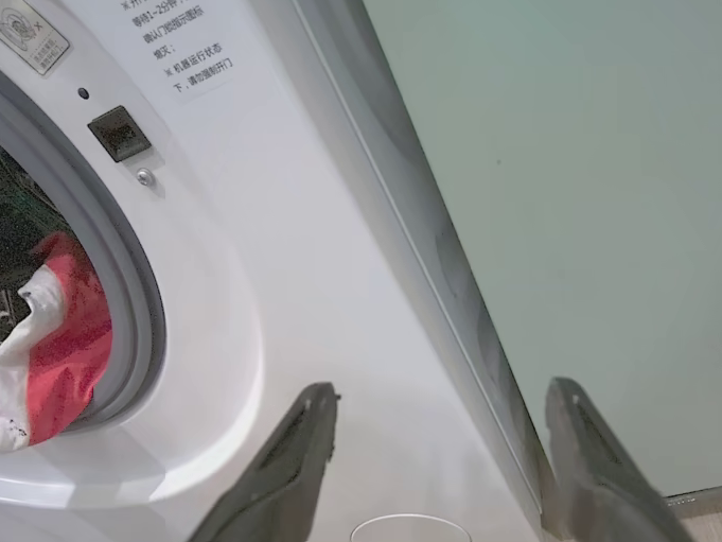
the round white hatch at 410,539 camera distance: 45.6 cm
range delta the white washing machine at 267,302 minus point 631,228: 5.3 cm
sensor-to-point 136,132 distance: 27.5 cm
